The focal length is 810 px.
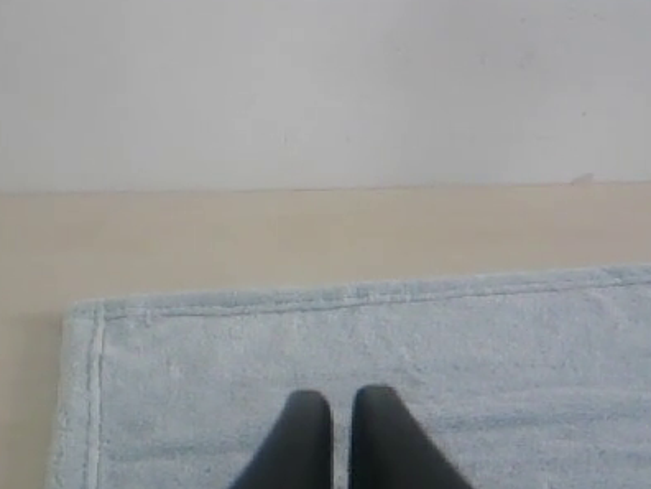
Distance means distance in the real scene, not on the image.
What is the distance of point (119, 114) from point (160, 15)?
0.275ft

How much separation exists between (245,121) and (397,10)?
0.476ft

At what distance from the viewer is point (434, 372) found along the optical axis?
0.461 m

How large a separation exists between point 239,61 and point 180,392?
290mm

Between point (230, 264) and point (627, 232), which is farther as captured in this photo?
point (627, 232)

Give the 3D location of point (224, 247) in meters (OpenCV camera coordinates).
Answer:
(-0.074, 0.002, 0.590)

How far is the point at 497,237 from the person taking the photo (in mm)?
619

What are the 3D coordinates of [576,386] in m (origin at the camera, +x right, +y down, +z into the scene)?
(0.142, 0.080, 0.455)

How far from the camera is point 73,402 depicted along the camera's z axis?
0.429 m

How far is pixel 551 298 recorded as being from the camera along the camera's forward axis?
53.7cm

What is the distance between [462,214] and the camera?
652mm

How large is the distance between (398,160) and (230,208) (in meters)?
0.148

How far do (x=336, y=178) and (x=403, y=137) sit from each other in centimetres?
6.6

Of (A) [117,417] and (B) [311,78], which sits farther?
(B) [311,78]

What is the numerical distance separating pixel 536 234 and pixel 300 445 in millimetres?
558

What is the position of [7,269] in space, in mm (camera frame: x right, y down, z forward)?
(-215, 17, 554)

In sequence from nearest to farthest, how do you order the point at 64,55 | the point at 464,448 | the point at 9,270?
the point at 464,448, the point at 9,270, the point at 64,55

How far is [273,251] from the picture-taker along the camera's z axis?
58.8cm

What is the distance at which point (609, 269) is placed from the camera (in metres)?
0.576

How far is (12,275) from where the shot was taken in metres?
0.547

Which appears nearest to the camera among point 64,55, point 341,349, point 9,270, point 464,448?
point 464,448

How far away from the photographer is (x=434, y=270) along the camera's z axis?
1.866ft
